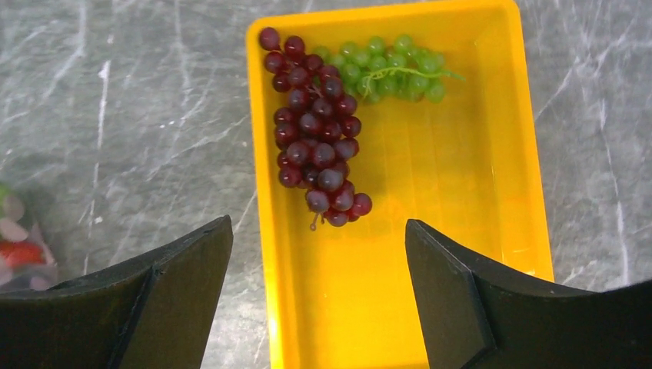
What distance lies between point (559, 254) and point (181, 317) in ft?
1.225

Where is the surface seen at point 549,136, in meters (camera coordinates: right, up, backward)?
(0.230, 0.049, -0.350)

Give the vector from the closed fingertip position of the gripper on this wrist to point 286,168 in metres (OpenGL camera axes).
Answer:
(-0.033, 0.031, -0.134)

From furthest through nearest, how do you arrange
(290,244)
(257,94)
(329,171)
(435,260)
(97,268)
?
(97,268) → (290,244) → (257,94) → (329,171) → (435,260)

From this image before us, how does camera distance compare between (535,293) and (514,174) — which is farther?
(514,174)

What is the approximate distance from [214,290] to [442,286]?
83 mm

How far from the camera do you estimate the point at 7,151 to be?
365mm

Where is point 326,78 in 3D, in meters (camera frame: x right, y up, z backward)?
(-0.005, 0.096, -0.304)

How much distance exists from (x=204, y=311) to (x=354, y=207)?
19.0 cm

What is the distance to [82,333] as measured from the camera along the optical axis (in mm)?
60

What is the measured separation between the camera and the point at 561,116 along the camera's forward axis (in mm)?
351

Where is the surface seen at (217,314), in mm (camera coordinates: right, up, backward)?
(-120, -137, -348)

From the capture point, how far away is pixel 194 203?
1.168 ft

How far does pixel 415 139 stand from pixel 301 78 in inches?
5.30

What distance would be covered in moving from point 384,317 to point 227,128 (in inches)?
10.19

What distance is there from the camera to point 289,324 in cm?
30.9

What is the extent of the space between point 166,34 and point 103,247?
244 mm

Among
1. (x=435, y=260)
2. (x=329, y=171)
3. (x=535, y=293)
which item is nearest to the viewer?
(x=535, y=293)

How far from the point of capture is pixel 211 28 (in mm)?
367

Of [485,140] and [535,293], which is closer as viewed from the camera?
[535,293]

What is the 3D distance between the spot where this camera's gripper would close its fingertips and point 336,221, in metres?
0.147

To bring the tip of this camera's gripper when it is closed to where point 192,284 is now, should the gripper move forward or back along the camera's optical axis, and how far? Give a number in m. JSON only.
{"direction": "back", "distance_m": 0.043}

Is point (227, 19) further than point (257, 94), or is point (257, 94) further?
point (227, 19)

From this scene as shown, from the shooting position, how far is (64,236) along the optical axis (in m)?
0.358

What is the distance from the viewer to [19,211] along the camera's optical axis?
33.8 centimetres

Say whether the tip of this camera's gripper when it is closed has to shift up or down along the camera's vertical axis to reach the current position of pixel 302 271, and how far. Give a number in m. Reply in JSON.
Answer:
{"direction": "down", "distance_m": 0.072}

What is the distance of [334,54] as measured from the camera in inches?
13.40
